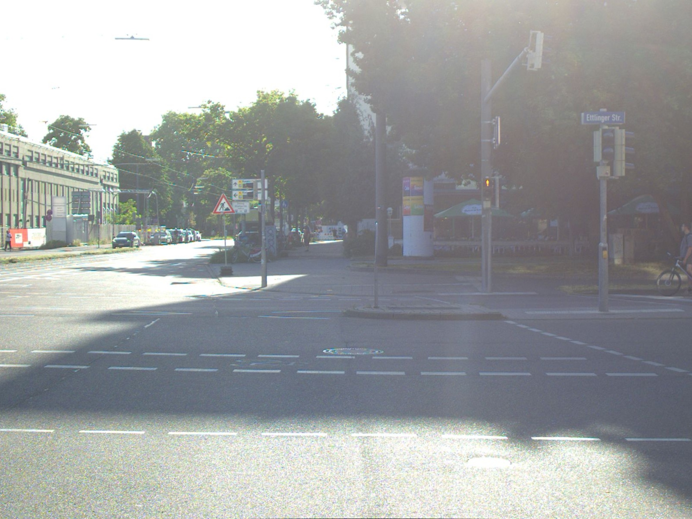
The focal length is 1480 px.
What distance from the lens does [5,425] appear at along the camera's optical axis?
11.8 meters

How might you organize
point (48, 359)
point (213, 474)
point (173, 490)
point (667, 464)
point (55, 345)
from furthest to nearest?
point (55, 345), point (48, 359), point (667, 464), point (213, 474), point (173, 490)

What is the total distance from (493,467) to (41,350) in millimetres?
9822

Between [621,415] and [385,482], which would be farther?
[621,415]

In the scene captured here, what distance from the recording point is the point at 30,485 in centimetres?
910

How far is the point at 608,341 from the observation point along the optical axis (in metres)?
20.7

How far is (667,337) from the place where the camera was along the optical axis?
69.4 ft

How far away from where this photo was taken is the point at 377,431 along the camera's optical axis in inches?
466

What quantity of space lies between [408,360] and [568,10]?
29541 mm

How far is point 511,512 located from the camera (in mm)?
8484

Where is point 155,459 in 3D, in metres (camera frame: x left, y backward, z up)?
(1.32, -10.26, -1.37)

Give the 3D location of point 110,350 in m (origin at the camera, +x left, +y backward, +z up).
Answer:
(2.97, -18.71, -1.13)

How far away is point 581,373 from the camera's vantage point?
1670cm

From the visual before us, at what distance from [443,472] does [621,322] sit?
1404 cm

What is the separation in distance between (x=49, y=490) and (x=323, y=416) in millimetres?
4250

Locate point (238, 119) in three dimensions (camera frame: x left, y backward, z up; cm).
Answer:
(556, -7647, 718)

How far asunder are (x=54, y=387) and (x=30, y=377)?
846 millimetres

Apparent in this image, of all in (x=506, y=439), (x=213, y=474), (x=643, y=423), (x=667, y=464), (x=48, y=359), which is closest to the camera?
(x=213, y=474)

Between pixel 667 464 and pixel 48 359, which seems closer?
pixel 667 464

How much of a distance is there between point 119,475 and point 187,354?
8.92 metres

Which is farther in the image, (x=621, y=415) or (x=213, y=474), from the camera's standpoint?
(x=621, y=415)

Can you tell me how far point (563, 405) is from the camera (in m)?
13.9

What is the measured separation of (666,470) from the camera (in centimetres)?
1013
